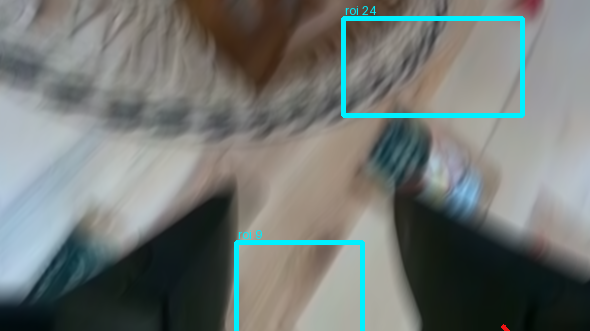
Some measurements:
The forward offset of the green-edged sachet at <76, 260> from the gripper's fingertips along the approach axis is 66 millimeters.
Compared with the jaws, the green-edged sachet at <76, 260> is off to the left.
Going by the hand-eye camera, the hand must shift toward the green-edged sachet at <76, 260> down.
